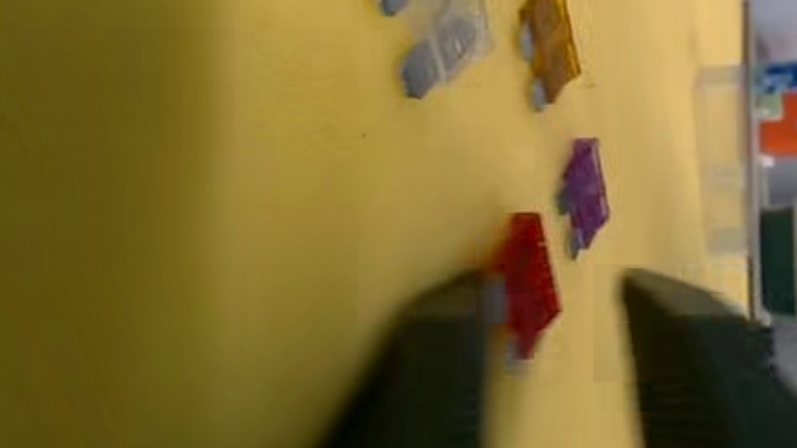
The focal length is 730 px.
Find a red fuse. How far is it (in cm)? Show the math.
Pixel: (527, 280)
Edge pixels: (517, 213), (537, 342)
Size in the image = sqrt((537 - 517)^2 + (342 - 213)^2) = 131 px
True size ≈ 1.9 cm
Distance from the camera = focal length * true size / size in the image = 730 * 1.9 / 131 = 10.6 cm
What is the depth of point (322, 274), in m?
0.069
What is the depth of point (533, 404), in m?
0.119
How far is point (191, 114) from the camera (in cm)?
5.5
